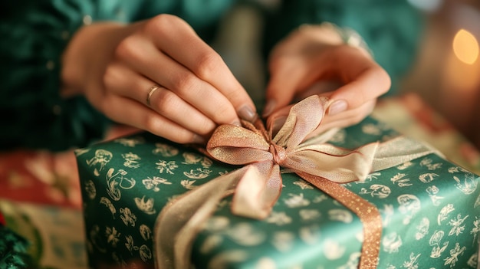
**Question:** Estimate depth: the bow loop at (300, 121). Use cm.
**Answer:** 45.0 centimeters

